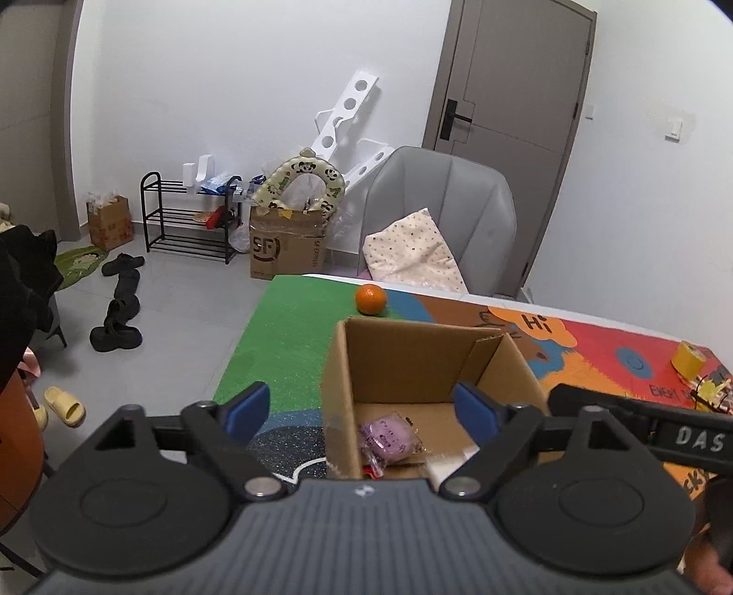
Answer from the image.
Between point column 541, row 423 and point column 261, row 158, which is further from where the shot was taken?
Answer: I'd go with point column 261, row 158.
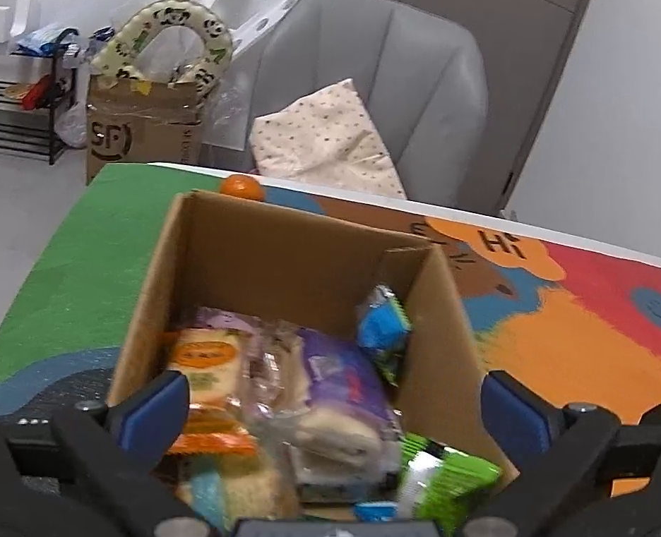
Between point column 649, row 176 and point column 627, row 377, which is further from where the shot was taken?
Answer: I'd go with point column 649, row 176.
